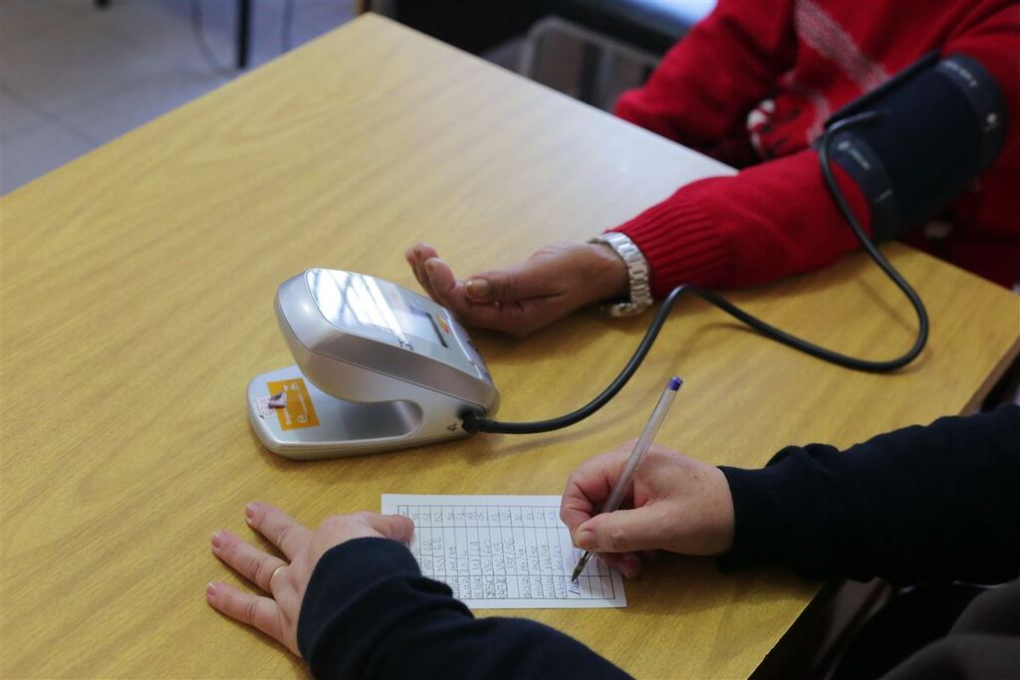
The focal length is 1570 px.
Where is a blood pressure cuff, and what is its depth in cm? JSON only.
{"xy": [920, 139], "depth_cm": 135.6}
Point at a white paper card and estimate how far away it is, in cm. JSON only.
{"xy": [503, 551], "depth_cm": 102.5}
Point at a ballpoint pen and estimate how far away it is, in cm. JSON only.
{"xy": [634, 461], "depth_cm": 102.8}
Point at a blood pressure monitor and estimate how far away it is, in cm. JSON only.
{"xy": [366, 369], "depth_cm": 103.0}
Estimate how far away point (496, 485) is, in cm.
107.5
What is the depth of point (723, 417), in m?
1.16
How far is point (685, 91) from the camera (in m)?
1.67
